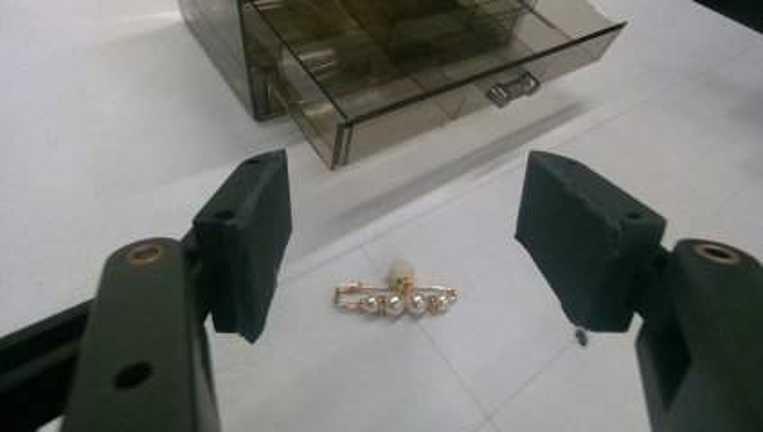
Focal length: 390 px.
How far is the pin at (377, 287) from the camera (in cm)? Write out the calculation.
Actual size ≈ 5.1 cm
Edge pixels: (337, 287), (447, 287)
Size in the image = 447 − 337 = 110 px
Depth = focal length × actual size ÷ size in the image = 390 × 5.1 ÷ 110 = 18.1 cm
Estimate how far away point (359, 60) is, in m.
0.248
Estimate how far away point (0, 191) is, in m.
0.181
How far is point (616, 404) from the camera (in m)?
0.164
